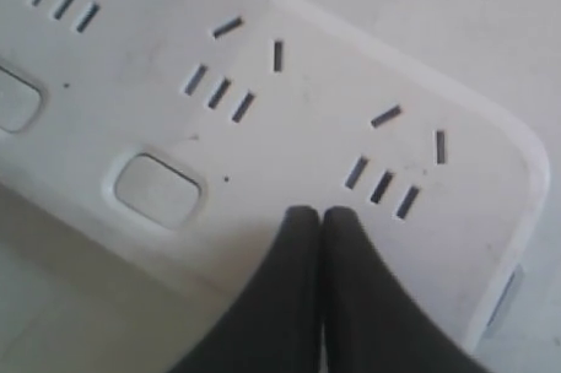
| the white power strip forward distance from tips along the gripper's pointing direction | 1.8 cm |
| side shift to align with the white power strip | Left by 3.1 cm |
